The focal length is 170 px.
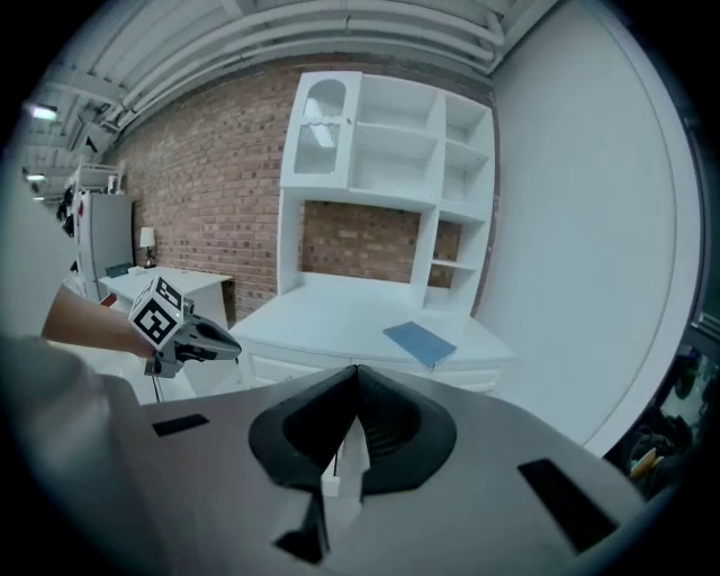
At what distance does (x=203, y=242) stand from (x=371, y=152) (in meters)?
1.39

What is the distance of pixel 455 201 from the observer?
0.88 metres

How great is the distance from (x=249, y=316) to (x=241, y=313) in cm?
81.9

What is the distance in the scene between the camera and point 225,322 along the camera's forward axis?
42.31 inches

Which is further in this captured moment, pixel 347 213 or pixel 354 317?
pixel 347 213

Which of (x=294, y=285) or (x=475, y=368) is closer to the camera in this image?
(x=475, y=368)

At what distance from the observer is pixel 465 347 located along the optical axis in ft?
1.74

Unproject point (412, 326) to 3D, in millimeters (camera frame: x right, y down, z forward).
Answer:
(210, 162, 630)

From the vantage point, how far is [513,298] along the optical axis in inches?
31.27

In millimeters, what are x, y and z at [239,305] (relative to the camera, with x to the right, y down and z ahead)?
(-939, 163, 1182)

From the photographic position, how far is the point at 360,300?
862 mm

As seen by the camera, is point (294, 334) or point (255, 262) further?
point (255, 262)

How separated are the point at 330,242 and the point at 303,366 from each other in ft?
2.51

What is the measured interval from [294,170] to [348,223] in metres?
0.45

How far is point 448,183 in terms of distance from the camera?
2.818 ft

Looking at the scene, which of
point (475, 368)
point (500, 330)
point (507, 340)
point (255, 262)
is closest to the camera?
point (475, 368)

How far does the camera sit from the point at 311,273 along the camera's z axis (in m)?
1.02

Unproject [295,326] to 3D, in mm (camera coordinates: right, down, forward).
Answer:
(-219, 147, 567)

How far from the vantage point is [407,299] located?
951mm

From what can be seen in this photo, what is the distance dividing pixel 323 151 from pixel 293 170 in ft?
0.57

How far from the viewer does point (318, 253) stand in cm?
106.8

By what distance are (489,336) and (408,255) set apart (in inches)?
25.79

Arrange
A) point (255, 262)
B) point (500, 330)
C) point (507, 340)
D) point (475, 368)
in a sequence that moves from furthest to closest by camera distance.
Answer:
point (255, 262) > point (500, 330) > point (507, 340) > point (475, 368)
